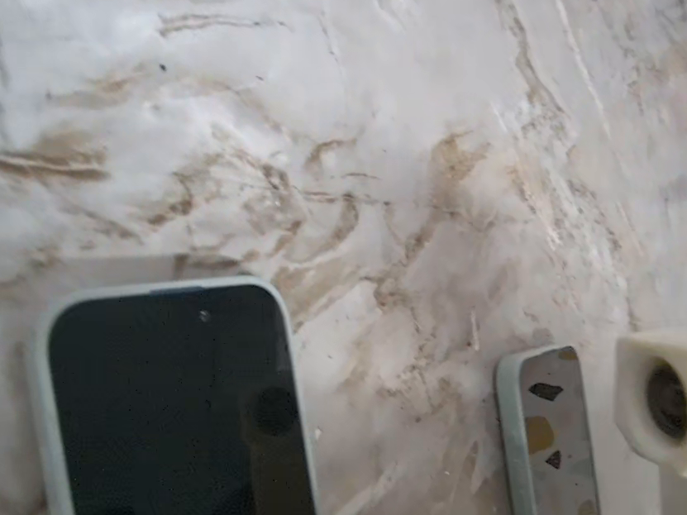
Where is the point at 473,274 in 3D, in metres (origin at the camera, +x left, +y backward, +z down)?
(-0.059, -0.272, 0.010)

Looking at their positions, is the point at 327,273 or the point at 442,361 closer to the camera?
the point at 327,273

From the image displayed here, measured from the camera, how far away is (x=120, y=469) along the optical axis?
0.122 metres

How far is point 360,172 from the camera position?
8.85 inches

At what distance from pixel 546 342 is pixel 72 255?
0.845 feet

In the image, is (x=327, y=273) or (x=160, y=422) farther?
(x=327, y=273)

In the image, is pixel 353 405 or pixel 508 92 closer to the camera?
pixel 353 405

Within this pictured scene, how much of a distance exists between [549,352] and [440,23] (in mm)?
159

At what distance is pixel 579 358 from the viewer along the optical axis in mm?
343

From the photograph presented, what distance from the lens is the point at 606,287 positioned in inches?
15.49

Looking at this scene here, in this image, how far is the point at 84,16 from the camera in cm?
15.2

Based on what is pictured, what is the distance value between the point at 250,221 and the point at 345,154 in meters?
0.057

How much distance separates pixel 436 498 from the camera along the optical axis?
0.221 meters

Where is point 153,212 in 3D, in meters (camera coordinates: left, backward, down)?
(0.054, -0.154, -0.011)

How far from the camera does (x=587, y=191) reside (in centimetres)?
39.7

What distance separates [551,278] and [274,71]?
20.8 cm

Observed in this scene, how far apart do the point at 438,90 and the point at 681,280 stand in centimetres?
35.7

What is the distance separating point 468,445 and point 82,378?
176mm

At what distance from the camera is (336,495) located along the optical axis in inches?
7.16

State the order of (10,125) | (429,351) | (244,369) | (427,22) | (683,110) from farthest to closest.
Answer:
1. (683,110)
2. (427,22)
3. (429,351)
4. (244,369)
5. (10,125)

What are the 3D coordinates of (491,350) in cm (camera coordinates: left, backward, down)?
(-6.9, -27.3, 4.4)

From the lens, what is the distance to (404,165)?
0.812 ft

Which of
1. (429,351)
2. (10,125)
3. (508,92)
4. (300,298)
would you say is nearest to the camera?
(10,125)
